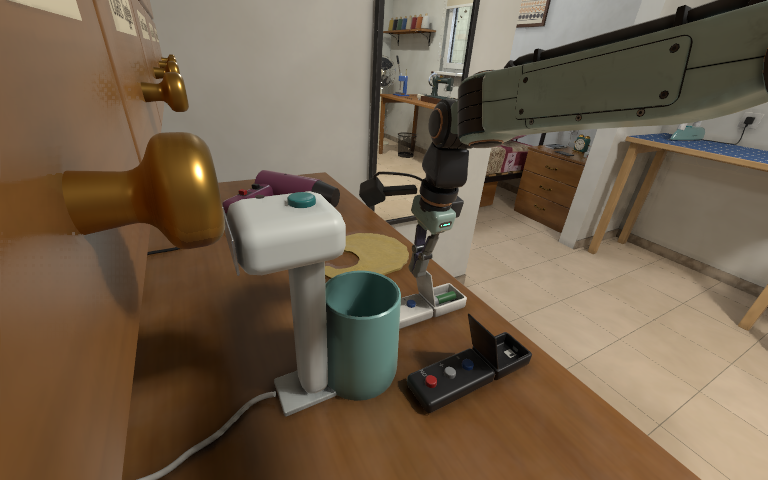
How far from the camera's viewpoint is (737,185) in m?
2.047

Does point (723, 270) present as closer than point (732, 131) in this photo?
No

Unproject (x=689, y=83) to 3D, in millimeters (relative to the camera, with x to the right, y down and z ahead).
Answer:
(150, -77, 165)

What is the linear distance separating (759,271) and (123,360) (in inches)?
120.00

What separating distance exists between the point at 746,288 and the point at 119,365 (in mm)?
3082

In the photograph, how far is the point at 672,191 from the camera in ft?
7.660

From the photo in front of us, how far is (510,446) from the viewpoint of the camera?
35.1 centimetres

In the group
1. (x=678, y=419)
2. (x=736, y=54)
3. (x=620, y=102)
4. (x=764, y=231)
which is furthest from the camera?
(x=764, y=231)

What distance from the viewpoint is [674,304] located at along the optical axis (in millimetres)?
1940

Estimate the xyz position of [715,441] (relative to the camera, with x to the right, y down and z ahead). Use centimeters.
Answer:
(120.1, 73.0, 121.7)

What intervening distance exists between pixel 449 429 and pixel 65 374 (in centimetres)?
38.8

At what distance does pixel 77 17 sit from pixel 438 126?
0.972 feet

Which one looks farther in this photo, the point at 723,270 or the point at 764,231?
the point at 723,270

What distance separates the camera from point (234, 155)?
3.567 feet

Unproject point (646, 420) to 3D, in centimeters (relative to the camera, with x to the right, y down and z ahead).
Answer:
(99.7, 68.5, 127.5)

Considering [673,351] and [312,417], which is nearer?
[312,417]

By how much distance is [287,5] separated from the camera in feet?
3.211

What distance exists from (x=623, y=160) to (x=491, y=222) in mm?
981

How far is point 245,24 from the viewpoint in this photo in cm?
95.1

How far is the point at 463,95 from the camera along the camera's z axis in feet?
0.978

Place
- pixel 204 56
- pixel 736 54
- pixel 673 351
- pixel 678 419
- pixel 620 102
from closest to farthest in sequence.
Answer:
pixel 736 54, pixel 620 102, pixel 204 56, pixel 678 419, pixel 673 351

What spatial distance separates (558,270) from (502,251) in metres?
0.372

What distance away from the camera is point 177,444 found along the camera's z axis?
0.333 m
